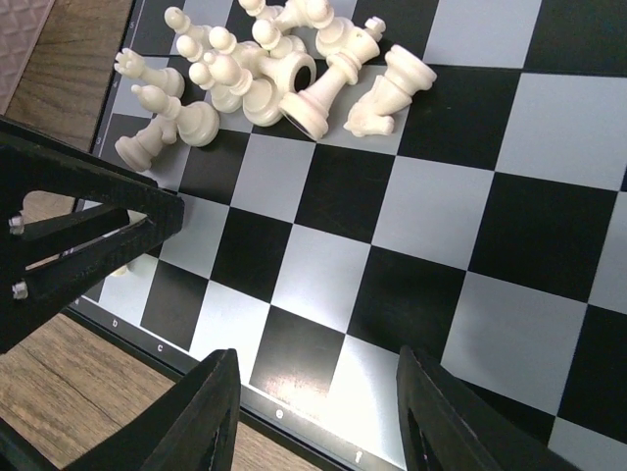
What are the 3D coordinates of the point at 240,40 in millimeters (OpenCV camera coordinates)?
(-32, -86, 168)

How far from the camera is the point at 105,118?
0.672 feet

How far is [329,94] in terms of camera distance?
133mm

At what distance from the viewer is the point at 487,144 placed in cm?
11.8

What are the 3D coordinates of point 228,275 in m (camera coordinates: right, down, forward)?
(-0.033, 0.016, 0.155)

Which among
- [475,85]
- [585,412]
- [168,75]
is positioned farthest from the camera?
[168,75]

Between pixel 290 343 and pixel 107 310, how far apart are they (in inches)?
4.02

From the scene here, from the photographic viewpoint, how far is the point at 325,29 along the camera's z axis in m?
0.135

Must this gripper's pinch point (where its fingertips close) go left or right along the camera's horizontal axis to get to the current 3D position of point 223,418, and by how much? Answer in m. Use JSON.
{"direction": "left", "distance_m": 0.022}

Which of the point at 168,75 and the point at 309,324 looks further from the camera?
the point at 168,75

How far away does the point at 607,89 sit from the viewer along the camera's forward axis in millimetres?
107

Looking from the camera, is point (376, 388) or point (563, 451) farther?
point (376, 388)

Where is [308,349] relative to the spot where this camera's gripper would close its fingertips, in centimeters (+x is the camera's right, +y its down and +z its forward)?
(-0.3, 0.6, 4.0)

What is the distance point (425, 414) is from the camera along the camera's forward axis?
0.077 meters

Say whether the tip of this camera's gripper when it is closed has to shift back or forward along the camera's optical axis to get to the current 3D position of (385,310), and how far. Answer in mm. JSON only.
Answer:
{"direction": "forward", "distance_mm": 30}

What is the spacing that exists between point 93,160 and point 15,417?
0.189m

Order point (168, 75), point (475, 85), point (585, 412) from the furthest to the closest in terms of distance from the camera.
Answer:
point (168, 75) → point (475, 85) → point (585, 412)

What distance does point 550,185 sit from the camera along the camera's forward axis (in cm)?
11.0

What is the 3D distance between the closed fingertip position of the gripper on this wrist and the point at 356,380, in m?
0.037

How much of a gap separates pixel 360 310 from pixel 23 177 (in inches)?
4.18

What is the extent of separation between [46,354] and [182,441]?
220mm

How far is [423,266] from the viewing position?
4.81 inches

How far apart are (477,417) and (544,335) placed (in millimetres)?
59

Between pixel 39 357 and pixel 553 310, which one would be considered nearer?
pixel 553 310

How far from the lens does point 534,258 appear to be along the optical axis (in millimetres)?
109

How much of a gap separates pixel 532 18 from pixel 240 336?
147 millimetres

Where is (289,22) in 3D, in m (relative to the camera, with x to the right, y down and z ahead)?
(-0.008, -0.081, 0.145)
